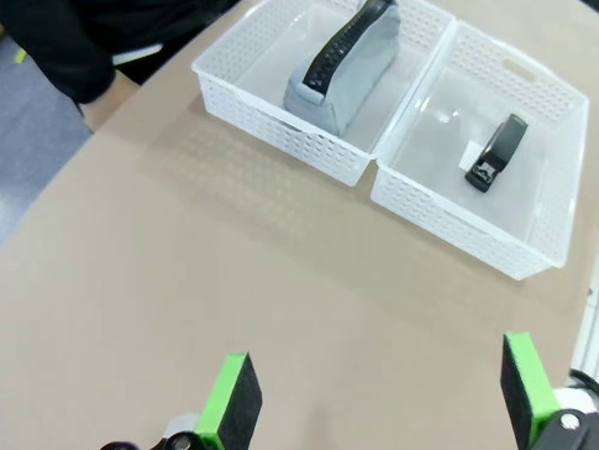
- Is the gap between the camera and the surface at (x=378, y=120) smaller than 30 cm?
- no
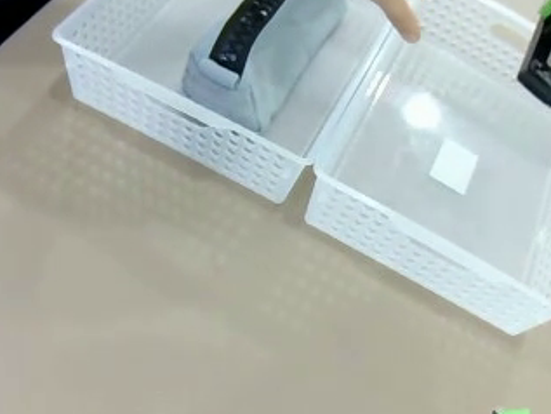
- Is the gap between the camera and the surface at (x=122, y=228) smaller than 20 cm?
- no
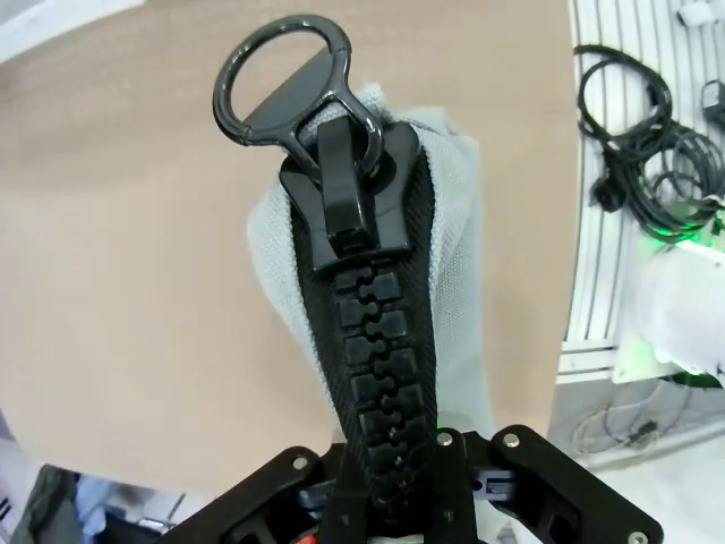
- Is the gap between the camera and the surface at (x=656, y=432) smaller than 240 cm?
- yes
